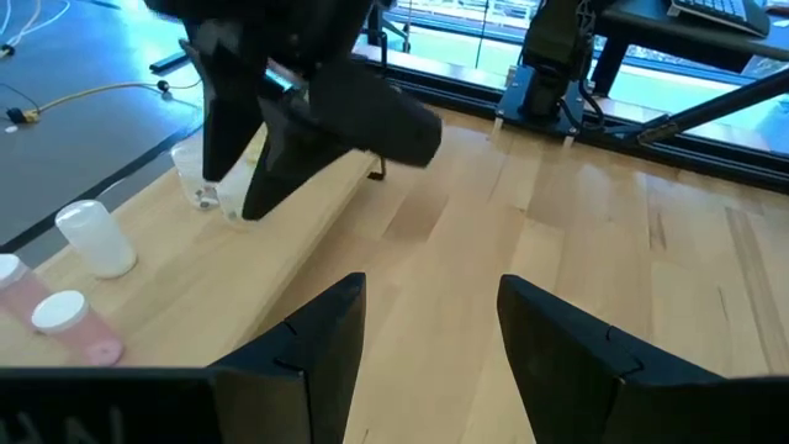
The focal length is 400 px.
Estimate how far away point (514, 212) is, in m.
0.482
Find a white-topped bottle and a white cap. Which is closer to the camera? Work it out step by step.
White-topped bottle: pixel (86, 223), depth ≈ 29.9 cm
White cap: pixel (62, 310), depth ≈ 24.0 cm
Compare the depths: 24.0 < 29.9
Closer: white cap
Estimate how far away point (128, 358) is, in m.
0.284
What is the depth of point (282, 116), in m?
0.184
